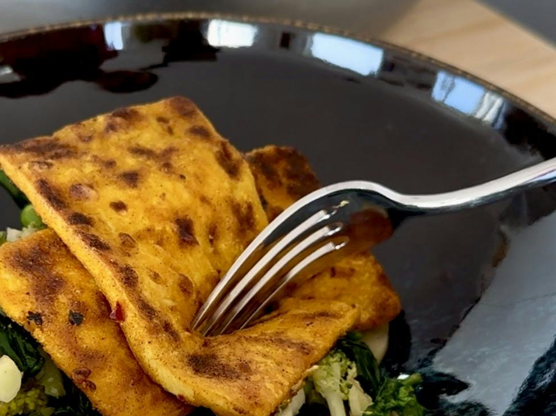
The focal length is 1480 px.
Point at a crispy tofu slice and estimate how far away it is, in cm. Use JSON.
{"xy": [173, 250], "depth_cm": 38.6}
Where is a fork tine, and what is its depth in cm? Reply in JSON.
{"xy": [257, 256], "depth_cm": 39.7}
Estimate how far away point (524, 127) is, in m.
0.422
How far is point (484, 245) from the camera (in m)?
0.415
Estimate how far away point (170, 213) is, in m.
0.390
